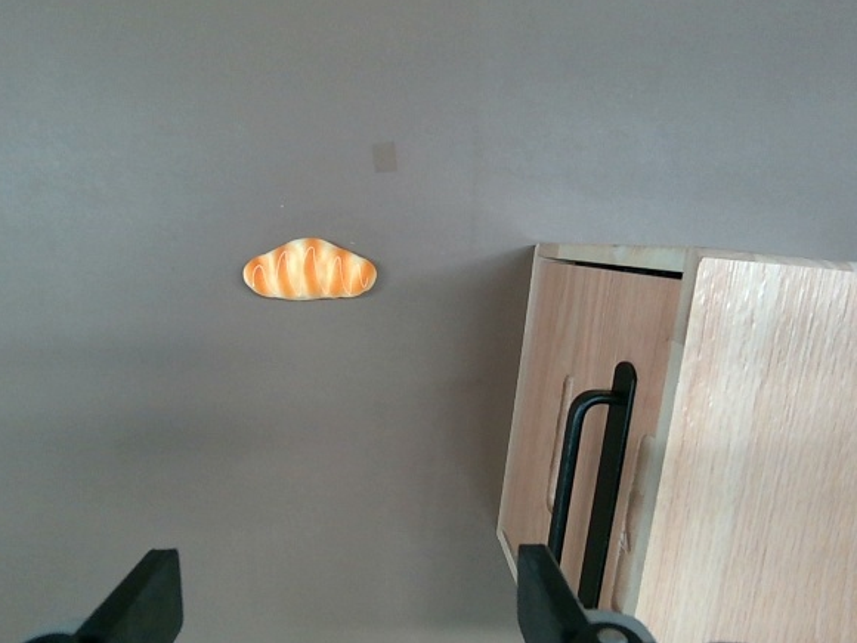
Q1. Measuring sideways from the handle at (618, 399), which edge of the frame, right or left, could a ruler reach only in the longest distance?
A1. left

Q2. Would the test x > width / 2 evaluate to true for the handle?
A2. yes

